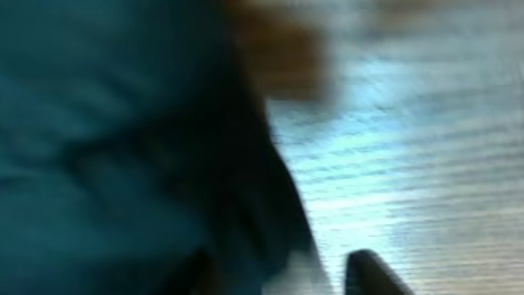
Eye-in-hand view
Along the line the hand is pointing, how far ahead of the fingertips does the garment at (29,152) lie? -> Still 44 millimetres.
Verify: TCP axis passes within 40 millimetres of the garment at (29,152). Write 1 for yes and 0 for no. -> 0
